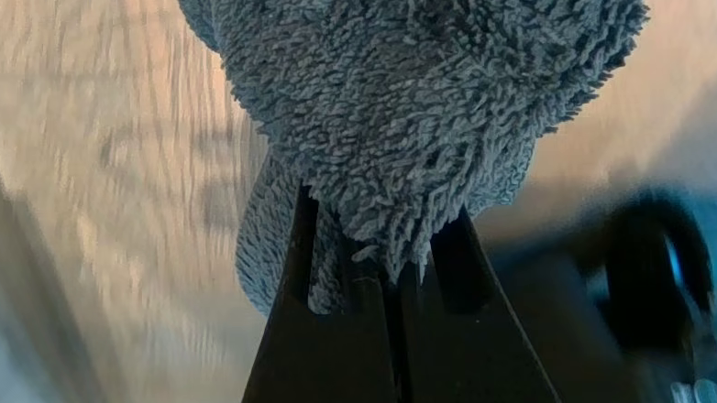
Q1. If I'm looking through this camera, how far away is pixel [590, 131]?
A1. The camera is 48.8 cm from pixel [590, 131].

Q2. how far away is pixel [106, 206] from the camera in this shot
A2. Estimated at 51.9 cm.

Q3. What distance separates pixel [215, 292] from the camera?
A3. Pixel [215, 292] sits about 64.4 cm away.

